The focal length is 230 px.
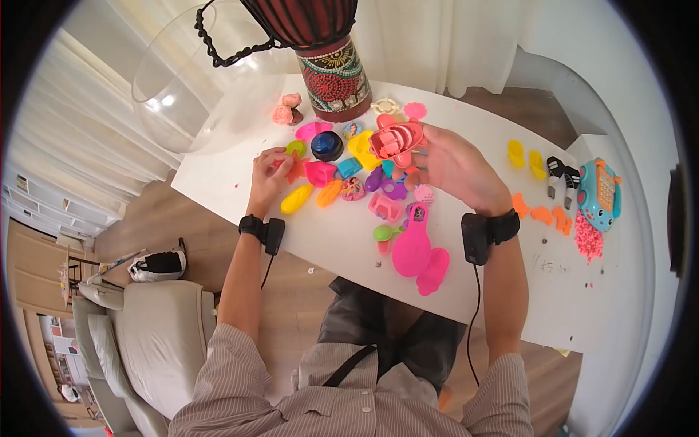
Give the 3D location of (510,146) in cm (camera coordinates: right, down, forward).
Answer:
(37.6, -16.6, 38.3)

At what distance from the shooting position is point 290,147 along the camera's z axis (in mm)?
483

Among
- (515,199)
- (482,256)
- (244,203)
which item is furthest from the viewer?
(244,203)

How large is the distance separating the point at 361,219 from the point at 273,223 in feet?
0.555

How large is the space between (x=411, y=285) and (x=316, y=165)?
1.006 feet

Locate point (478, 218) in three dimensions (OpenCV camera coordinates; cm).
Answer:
(16.3, -0.2, 23.7)

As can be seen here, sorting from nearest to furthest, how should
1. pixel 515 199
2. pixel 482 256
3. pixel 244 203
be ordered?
1. pixel 482 256
2. pixel 515 199
3. pixel 244 203

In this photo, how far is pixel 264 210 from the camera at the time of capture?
1.416ft

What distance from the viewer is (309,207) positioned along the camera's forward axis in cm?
43.8

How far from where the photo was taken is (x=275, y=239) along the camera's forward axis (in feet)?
1.389

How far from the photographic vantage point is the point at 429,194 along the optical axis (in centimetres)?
40.0

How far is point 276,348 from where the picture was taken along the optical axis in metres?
0.958

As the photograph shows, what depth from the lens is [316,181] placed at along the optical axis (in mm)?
452

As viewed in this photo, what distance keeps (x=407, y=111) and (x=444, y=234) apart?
285 mm

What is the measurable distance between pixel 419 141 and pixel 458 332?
0.453 m

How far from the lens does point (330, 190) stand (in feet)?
1.428

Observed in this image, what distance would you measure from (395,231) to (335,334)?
30.1 cm

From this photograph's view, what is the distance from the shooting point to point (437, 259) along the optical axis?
0.364 m

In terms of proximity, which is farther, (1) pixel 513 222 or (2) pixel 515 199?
(2) pixel 515 199

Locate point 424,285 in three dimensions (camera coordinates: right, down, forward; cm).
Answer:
(14.0, 11.3, 36.4)

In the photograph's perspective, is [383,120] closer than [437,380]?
Yes

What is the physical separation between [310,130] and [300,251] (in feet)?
0.902
